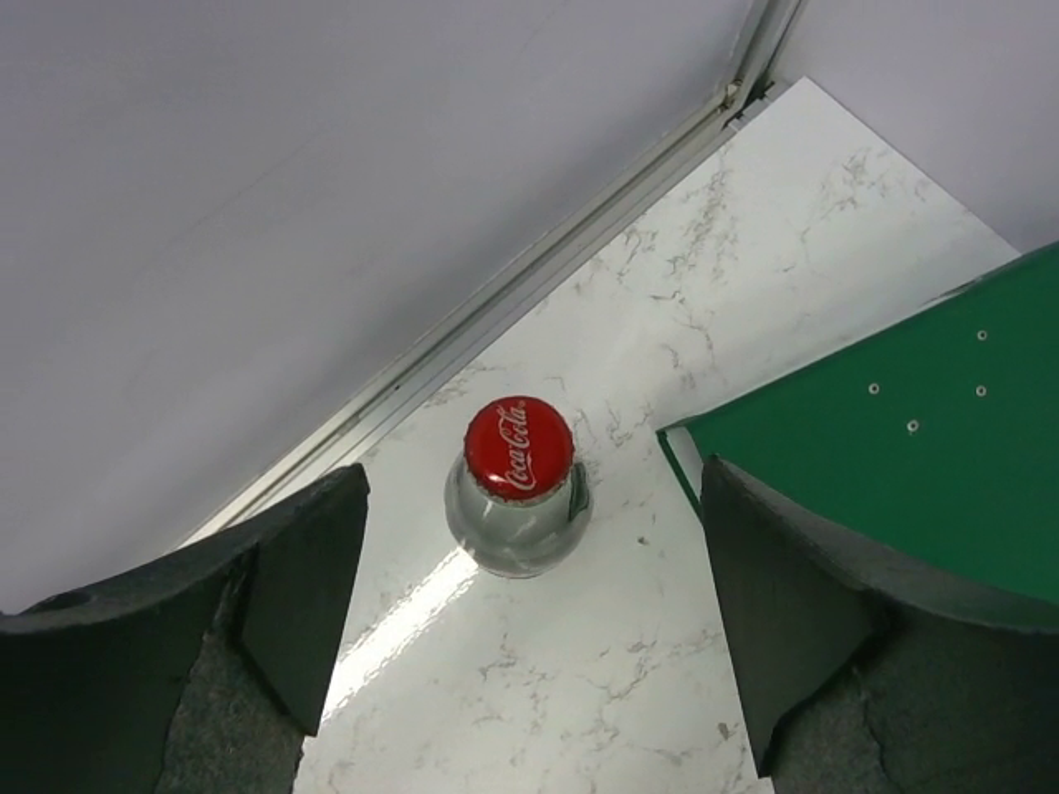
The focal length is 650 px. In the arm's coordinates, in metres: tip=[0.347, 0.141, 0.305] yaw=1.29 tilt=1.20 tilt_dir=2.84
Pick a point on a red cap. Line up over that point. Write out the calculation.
Red cap: at (517, 477)
Where the gripper would land: (529, 487)
Gap right in the image ≈ -0.003 m
Gap up in the image ≈ 0.002 m
Image right, in the arm's axes = (cos(yaw), sin(yaw)) = (cos(1.29), sin(1.29)) = (0.277, 0.961)
Image up, in the arm's axes = (-sin(yaw), cos(yaw)) = (-0.961, 0.277)
Move = gap right × image right + gap up × image up = -0.003 × (0.277, 0.961) + 0.002 × (-0.961, 0.277) = (-0.003, -0.002) m
Target = tip + move = (0.347, 0.141) + (-0.003, -0.002) = (0.344, 0.139) m
Distance to move = √((-0.003)² + (-0.002)²) = 0.004 m
Already lined up (within 0.02 m)? 0.004 < 0.02, so yes
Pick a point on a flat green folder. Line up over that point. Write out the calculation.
Flat green folder: at (894, 449)
Where the gripper would land: (529, 487)
Gap right in the image ≈ 0.231 m
Gap up in the image ≈ 0.062 m
Image right, in the arm's axes = (cos(yaw), sin(yaw)) = (cos(1.29), sin(1.29)) = (0.277, 0.961)
Image up, in the arm's axes = (-sin(yaw), cos(yaw)) = (-0.961, 0.277)
Move = gap right × image right + gap up × image up = 0.231 × (0.277, 0.961) + 0.062 × (-0.961, 0.277) = (0.004, 0.239) m
Target = tip + move = (0.347, 0.141) + (0.004, 0.239) = (0.351, 0.380) m
Distance to move = √(0.004² + 0.239²) = 0.239 m
Already lined up (within 0.02 m)? 0.239 ≥ 0.02, so no
